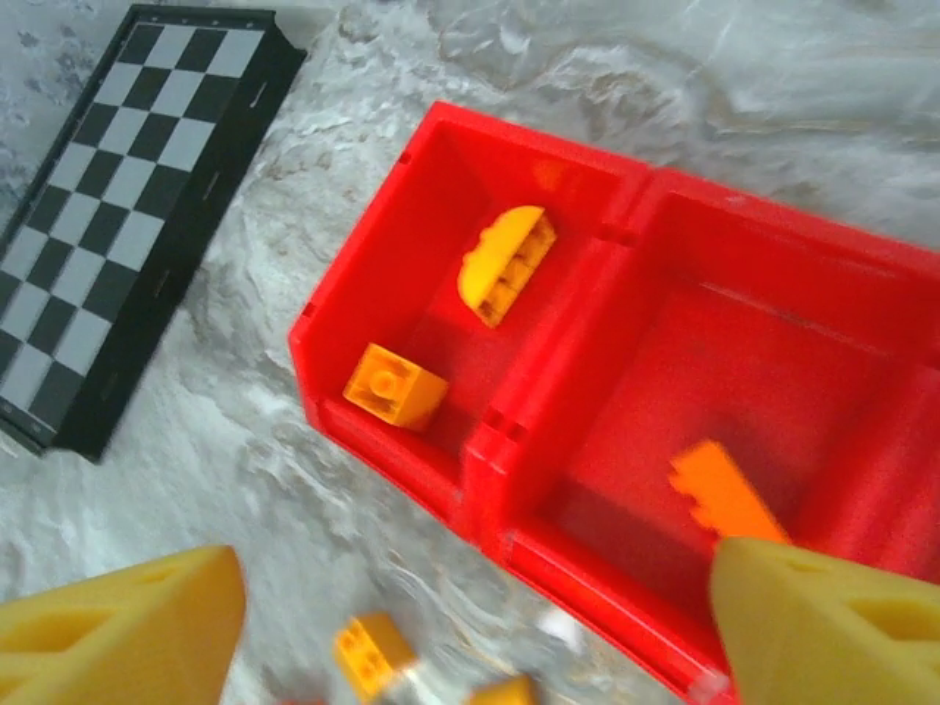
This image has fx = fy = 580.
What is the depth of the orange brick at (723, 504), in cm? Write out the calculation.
Physical span ~ 2.6 cm
Edge pixels: (698, 523), (751, 485)
Apparent span = sqrt((751 - 698)**2 + (523 - 485)**2) = 65 px
Depth = focal length * physical span / apparent span = 580 * 2.6 / 65 = 23.2 cm
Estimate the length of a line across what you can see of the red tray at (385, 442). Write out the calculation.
Physical span ~ 18.3 cm
Edge pixels: (567, 609), (700, 179)
Apparent span = sqrt((700 - 567)**2 + (609 - 179)**2) = 450 px
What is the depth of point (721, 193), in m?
0.219
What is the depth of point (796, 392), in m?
0.258
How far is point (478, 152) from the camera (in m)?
0.291
